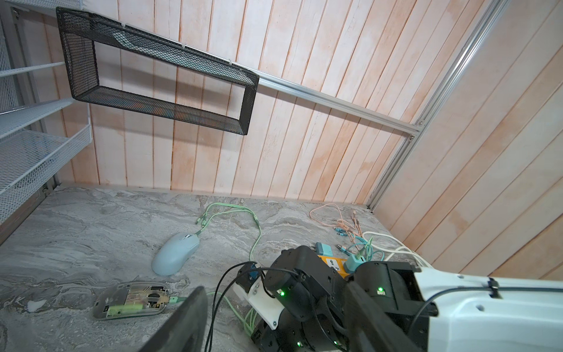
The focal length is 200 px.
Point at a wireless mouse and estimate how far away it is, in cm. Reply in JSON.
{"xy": [182, 245], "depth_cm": 43.7}
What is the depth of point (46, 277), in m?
0.34
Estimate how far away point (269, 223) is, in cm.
62.5
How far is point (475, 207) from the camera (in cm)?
64.8
